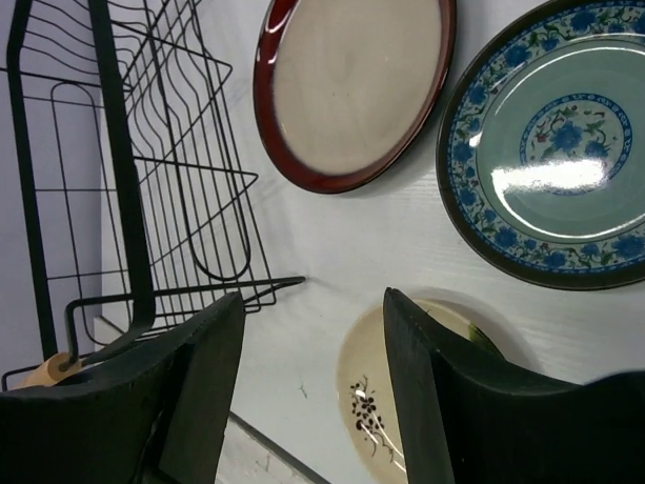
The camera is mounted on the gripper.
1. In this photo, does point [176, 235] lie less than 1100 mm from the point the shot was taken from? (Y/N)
Y
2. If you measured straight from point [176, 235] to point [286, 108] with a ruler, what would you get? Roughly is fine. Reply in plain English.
It's about 249 mm.
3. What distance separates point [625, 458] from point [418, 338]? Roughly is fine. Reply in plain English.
My estimate is 62 mm.
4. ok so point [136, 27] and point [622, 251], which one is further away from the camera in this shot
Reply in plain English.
Probably point [136, 27].
